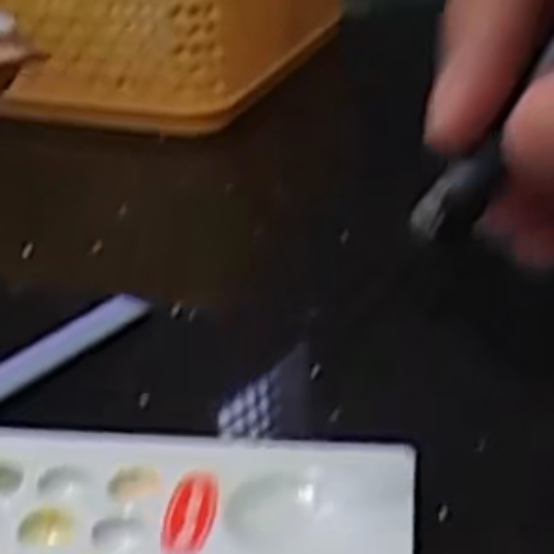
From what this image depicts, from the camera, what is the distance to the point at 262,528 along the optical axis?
22.0 centimetres

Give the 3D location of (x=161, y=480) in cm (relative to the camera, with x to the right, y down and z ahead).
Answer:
(-2.1, 3.8, 23.4)

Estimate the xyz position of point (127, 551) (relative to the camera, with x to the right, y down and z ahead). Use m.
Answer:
(-0.026, 0.047, 0.216)

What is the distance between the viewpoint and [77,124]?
1.422 feet

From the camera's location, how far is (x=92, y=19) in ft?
1.371

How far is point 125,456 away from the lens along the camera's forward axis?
0.241 m

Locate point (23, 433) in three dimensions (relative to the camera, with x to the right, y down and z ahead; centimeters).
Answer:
(-5.0, 3.1, 24.7)

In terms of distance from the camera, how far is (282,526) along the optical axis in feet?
0.717

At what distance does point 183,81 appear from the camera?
1.365 feet

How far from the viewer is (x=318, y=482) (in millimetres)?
231

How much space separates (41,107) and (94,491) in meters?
0.227

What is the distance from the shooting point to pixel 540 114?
0.192 metres

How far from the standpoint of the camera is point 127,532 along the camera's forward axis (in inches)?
8.70
